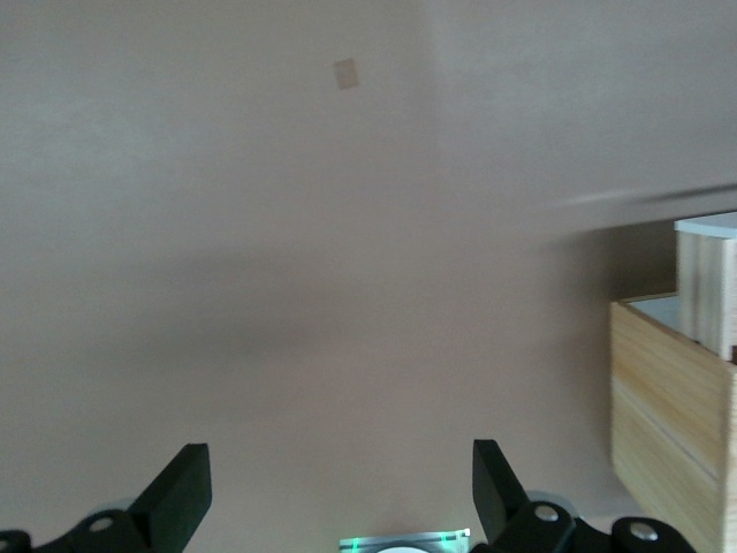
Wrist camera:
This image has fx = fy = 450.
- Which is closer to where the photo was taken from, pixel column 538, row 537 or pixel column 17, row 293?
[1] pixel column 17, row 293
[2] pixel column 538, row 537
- 2
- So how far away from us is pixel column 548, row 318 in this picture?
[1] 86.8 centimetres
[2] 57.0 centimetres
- 2
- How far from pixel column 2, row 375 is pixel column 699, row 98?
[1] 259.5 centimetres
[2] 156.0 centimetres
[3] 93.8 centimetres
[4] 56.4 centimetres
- 3
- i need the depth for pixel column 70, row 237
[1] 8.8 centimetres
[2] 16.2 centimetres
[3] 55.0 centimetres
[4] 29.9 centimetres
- 3
